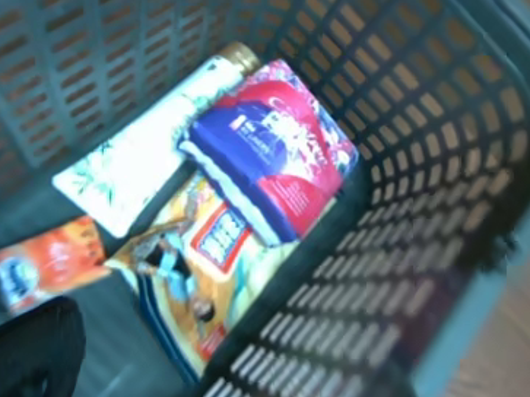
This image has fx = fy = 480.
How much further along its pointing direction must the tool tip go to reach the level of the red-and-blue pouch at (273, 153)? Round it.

28 cm

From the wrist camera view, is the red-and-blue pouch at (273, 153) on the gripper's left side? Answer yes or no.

yes

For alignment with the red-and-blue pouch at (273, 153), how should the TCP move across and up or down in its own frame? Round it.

4 cm to the left, 10 cm down

